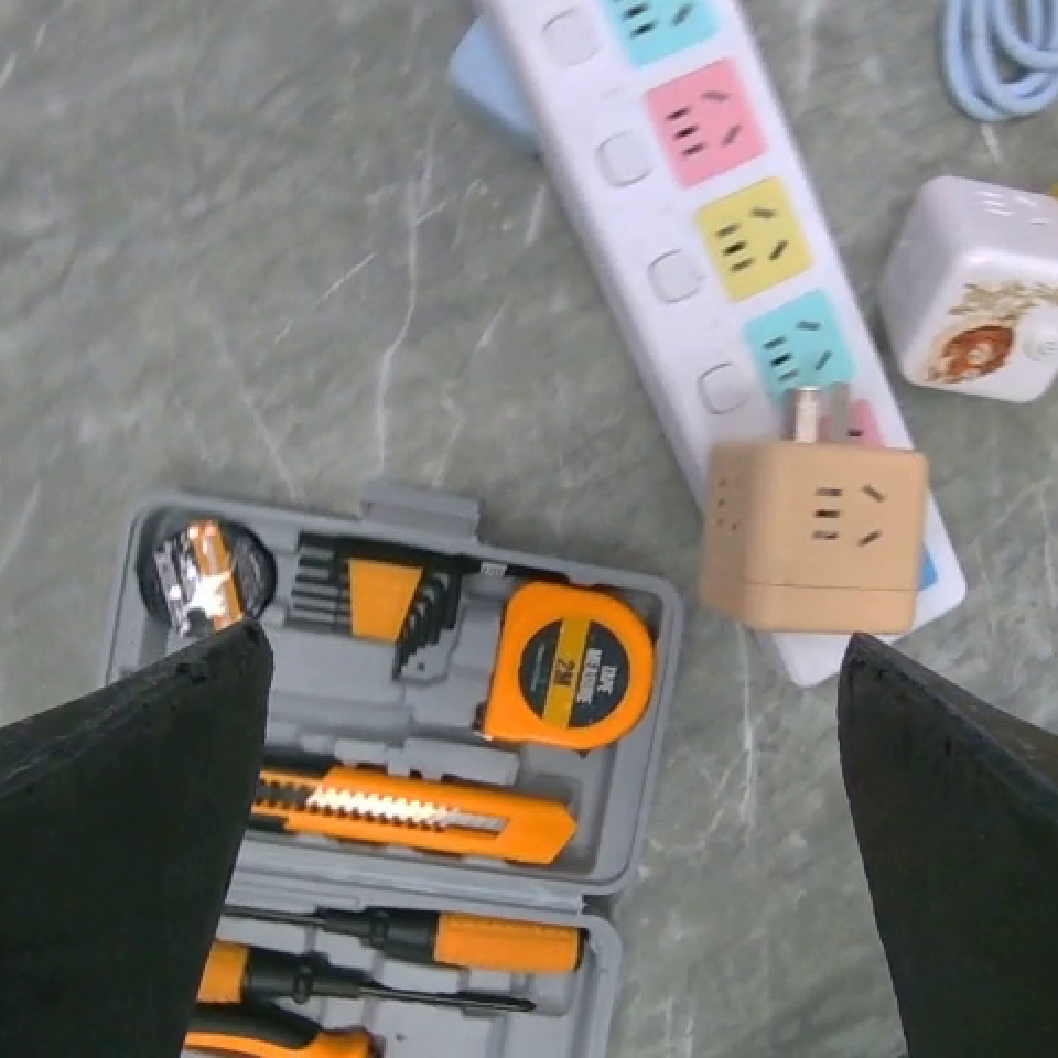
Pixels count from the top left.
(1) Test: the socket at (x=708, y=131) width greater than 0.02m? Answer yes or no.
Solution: yes
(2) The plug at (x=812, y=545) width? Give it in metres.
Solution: approximately 0.070m
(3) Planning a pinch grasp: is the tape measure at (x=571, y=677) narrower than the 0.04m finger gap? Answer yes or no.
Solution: no
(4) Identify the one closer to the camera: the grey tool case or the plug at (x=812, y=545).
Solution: the plug
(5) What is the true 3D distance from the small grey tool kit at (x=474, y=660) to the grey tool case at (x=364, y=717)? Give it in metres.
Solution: approximately 0.047m
